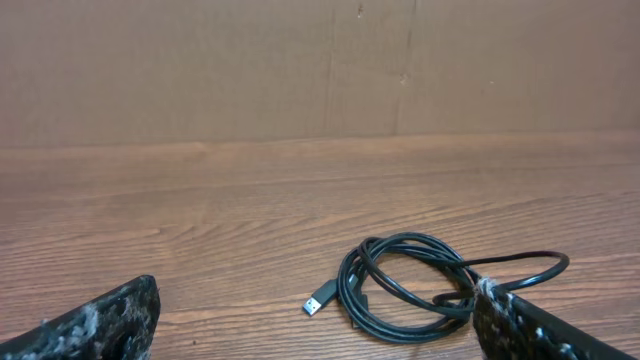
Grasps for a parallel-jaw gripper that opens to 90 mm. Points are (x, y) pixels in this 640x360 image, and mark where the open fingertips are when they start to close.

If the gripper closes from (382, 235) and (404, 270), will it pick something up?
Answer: Yes

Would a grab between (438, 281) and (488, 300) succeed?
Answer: No

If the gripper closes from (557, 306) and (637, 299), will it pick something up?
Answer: No

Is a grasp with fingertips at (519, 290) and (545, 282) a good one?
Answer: No

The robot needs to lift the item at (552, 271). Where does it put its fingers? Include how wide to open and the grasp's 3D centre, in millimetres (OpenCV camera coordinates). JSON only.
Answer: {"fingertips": [[499, 297], [578, 290]], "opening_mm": 67, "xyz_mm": [164, 84, 240]}

